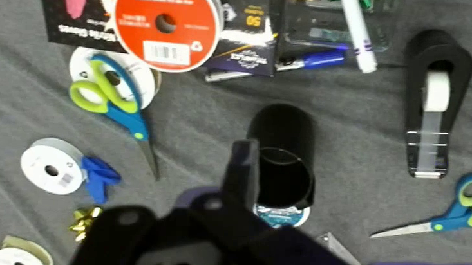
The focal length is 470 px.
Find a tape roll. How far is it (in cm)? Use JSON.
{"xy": [52, 157], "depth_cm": 63.3}
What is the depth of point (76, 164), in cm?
63.5
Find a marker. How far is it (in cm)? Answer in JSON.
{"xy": [355, 22], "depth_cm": 43.1}
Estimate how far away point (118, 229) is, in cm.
10.2
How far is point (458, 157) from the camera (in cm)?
58.1
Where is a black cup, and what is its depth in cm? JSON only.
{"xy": [281, 127], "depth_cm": 51.8}
